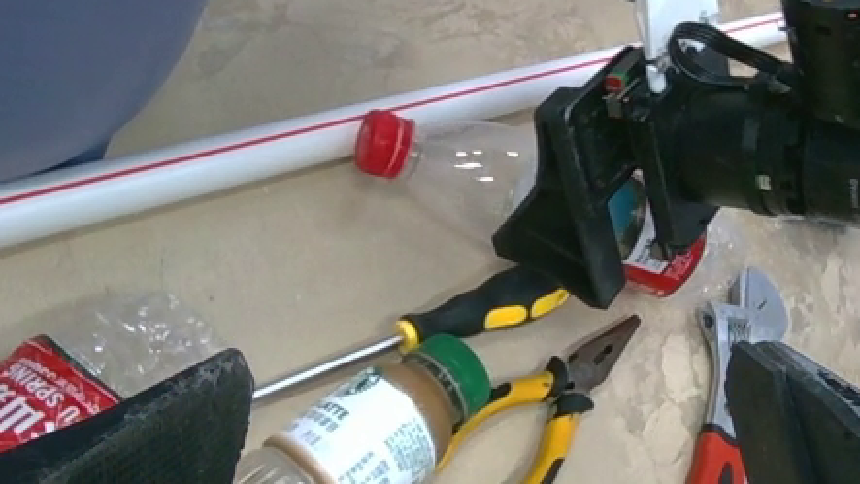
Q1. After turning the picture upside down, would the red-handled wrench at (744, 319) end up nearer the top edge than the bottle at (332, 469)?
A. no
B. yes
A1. A. no

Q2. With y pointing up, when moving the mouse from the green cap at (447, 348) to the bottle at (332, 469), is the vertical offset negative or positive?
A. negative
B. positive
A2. A. negative

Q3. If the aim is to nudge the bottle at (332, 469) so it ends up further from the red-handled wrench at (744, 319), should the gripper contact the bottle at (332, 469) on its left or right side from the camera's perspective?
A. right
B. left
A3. A. right

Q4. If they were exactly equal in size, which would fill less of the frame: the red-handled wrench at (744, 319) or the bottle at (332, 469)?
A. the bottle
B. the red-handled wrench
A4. B. the red-handled wrench

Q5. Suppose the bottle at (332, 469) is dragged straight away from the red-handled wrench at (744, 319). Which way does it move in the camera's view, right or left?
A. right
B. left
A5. B. left

